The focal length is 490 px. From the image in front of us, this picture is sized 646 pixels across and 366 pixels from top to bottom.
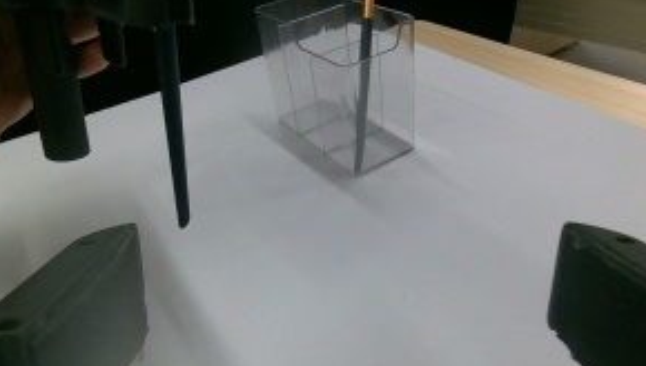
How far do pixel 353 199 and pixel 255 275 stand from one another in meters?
0.090

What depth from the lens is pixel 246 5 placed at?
85.1 centimetres

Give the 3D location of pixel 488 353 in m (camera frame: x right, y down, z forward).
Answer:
(0.078, 0.080, 0.225)

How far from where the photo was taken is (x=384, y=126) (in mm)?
349

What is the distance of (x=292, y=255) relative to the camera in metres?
0.297

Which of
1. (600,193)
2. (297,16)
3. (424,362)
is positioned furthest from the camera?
(297,16)

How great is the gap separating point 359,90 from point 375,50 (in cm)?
4.6

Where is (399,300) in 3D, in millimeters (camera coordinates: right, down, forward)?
(41, 63, 258)

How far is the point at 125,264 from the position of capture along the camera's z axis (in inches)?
2.93

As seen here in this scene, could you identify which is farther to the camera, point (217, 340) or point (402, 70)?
point (402, 70)

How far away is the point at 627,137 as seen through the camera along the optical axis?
1.149 feet

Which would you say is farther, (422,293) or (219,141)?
(219,141)

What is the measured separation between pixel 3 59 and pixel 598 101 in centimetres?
43.8

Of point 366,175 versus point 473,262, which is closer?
point 473,262

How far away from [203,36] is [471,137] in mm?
596

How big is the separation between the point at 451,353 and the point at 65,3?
21.9 cm

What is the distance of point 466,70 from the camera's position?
0.467 m

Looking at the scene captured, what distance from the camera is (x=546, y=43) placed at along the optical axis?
1.859m

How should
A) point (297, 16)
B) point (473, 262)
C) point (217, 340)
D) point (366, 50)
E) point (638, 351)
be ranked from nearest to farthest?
point (638, 351) → point (217, 340) → point (473, 262) → point (366, 50) → point (297, 16)

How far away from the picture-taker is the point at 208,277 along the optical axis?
11.47 inches

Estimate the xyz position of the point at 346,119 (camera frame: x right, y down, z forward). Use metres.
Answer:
(0.015, -0.042, 0.332)

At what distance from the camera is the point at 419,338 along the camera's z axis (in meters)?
0.237

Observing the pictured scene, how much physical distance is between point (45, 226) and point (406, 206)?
272 mm
